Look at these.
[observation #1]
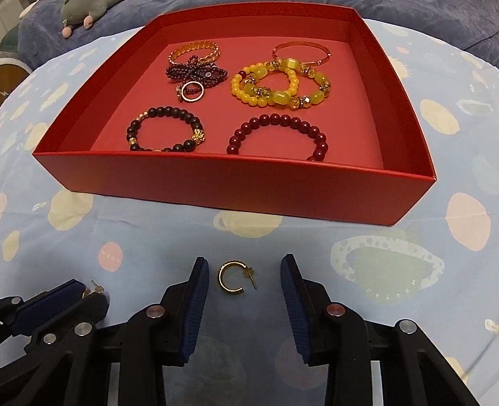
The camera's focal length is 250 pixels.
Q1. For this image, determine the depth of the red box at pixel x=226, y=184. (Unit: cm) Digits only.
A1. 11.7

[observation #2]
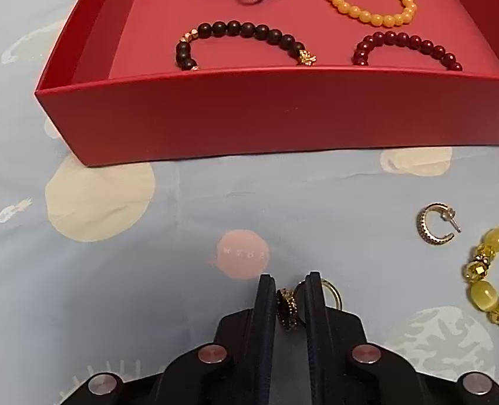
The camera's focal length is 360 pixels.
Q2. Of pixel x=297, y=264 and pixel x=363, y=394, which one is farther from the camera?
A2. pixel x=297, y=264

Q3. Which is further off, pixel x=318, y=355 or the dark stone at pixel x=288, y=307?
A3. dark stone at pixel x=288, y=307

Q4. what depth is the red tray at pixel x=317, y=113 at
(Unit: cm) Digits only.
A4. 12.7

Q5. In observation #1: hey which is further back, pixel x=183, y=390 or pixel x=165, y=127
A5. pixel x=165, y=127

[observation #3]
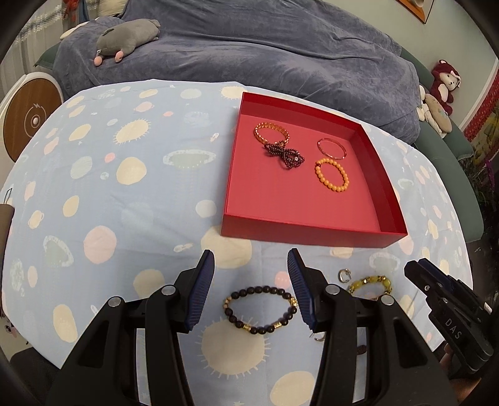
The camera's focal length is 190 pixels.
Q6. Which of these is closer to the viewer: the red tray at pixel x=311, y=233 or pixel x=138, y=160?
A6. red tray at pixel x=311, y=233

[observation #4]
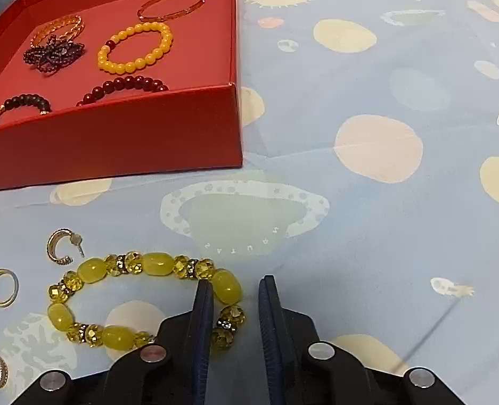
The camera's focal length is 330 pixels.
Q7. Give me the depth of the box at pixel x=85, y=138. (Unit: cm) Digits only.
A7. 13.0

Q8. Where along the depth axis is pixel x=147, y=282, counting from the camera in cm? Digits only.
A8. 13.0

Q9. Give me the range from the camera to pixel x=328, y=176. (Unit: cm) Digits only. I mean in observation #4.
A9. 15.0

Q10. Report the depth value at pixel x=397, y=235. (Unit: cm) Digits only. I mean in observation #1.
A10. 12.5

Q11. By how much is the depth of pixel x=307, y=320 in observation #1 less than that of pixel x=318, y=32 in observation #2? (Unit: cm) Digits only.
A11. 11.0

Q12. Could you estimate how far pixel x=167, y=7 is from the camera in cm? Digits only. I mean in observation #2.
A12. 19.9

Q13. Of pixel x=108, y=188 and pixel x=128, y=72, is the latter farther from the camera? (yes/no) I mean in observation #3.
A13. yes

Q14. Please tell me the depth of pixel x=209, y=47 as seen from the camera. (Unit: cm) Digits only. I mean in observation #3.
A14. 70.8

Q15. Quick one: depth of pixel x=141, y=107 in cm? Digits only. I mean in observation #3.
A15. 29.9

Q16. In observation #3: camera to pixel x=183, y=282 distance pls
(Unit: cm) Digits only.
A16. 8.5

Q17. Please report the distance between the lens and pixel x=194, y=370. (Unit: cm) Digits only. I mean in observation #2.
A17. 7.4

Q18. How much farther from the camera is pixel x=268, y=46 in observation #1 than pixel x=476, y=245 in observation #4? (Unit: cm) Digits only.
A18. 10.9

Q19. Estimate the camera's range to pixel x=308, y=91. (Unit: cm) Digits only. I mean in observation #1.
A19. 18.9

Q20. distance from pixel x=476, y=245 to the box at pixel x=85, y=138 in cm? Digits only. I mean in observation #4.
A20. 18.3

